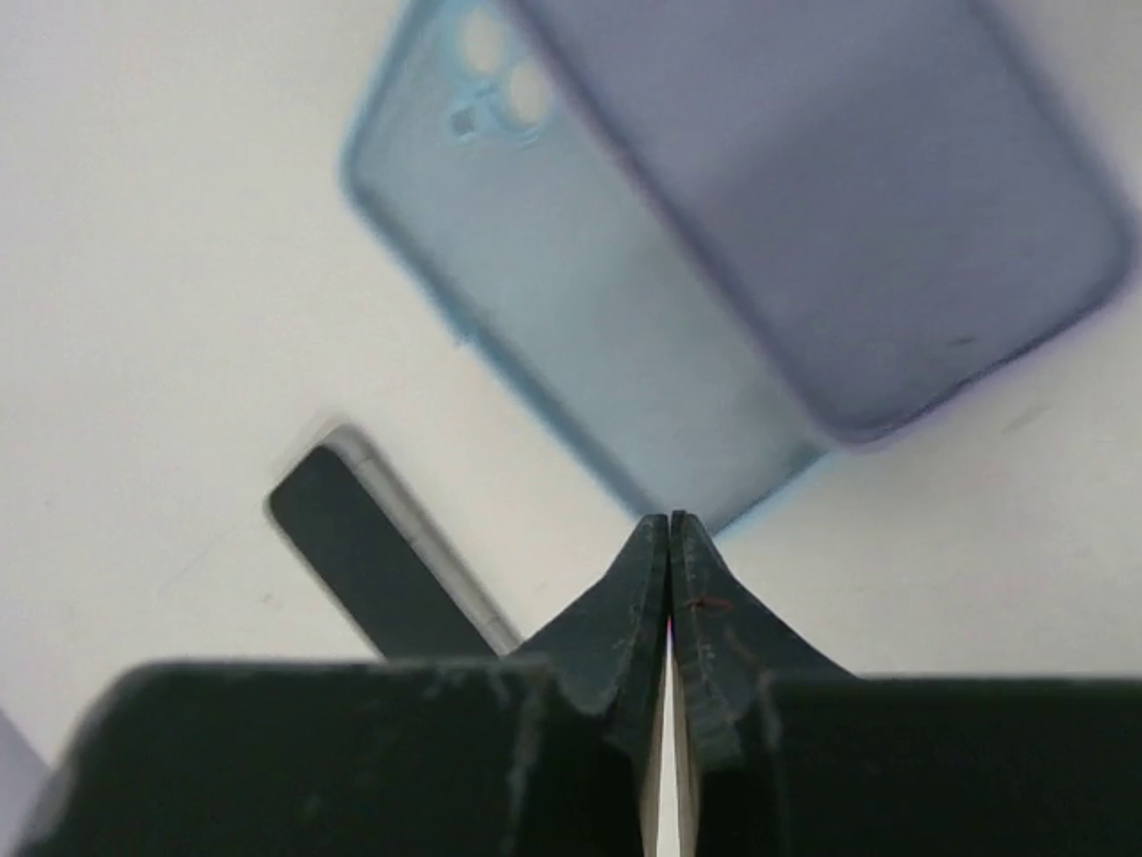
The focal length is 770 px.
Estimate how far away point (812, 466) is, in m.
0.19
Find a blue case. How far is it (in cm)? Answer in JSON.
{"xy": [582, 340], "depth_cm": 20.7}
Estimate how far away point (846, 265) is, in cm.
16.8
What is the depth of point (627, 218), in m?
0.19
